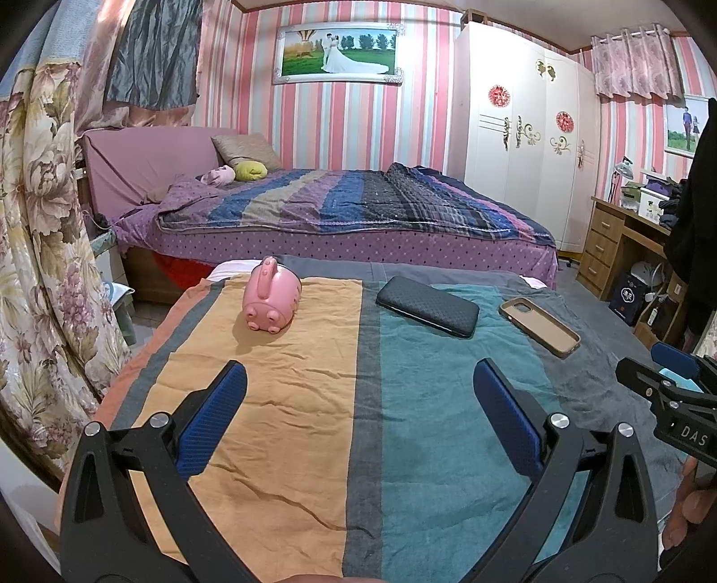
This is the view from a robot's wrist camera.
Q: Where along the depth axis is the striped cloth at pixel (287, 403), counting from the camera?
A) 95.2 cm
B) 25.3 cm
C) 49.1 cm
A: B) 25.3 cm
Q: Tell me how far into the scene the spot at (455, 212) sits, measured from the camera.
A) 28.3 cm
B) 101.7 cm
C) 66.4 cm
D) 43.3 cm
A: B) 101.7 cm
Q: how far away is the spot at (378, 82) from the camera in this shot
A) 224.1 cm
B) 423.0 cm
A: A) 224.1 cm
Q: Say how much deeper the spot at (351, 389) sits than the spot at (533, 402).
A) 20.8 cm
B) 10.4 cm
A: A) 20.8 cm
